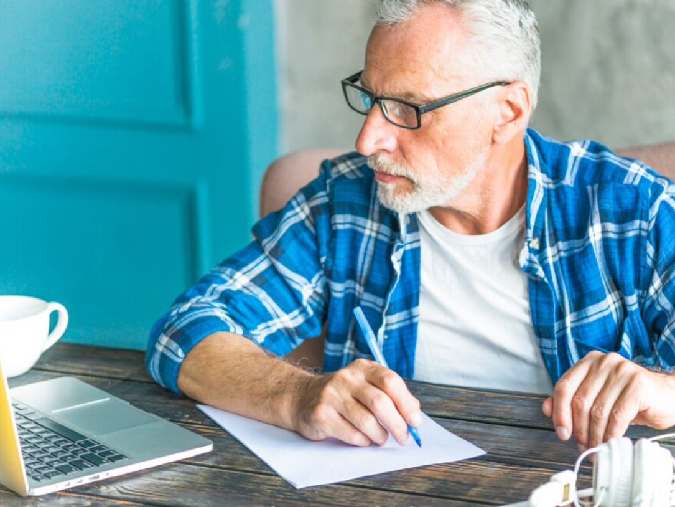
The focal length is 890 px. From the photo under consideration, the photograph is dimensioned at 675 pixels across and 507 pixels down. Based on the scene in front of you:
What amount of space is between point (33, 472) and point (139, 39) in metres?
1.99

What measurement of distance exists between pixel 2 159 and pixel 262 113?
93cm

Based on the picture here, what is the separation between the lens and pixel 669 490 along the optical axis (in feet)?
2.91

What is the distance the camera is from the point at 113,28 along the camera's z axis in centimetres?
277

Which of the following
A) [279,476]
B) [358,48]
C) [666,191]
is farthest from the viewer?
[358,48]

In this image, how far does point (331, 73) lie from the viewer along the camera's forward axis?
2781mm

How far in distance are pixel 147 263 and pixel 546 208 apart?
1.76 m

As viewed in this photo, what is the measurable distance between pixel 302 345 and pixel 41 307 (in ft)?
1.93

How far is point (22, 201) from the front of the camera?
120 inches

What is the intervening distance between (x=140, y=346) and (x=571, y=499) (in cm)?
244

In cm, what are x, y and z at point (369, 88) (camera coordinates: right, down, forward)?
(6, -28, 153)

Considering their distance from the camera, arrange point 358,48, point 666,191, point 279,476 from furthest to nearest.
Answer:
point 358,48 > point 666,191 > point 279,476

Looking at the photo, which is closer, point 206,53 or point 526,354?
point 526,354

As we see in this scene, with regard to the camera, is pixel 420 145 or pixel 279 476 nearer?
pixel 279 476

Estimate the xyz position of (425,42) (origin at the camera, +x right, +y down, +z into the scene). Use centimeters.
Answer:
(15, -35, 148)

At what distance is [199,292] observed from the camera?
4.98 ft

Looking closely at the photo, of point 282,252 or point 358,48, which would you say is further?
point 358,48

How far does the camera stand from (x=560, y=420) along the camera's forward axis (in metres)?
1.06

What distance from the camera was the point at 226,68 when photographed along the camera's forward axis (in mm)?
2727

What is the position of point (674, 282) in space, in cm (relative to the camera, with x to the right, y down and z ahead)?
(53, 5, 141)

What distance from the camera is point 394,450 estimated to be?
1.08 meters

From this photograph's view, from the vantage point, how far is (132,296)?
305 cm

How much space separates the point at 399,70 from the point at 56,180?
181 centimetres
